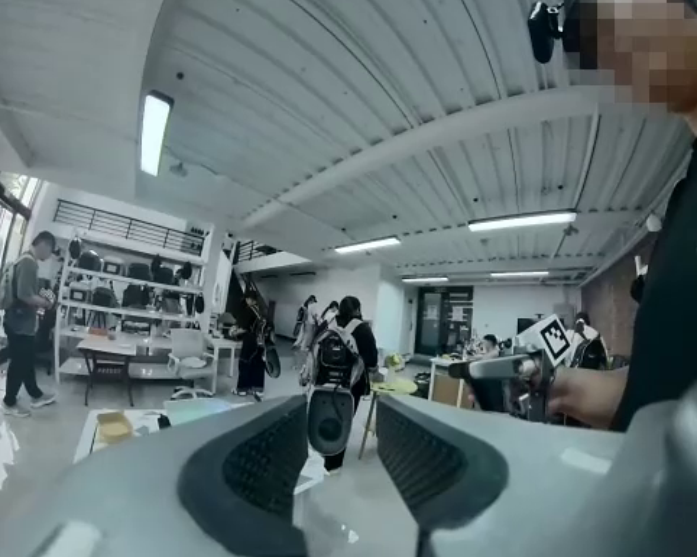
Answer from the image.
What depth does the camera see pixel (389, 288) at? Close to 5035 mm.
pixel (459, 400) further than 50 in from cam yes
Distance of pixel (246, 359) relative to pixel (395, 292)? The distance is about 3578 mm.
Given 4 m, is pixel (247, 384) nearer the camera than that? yes
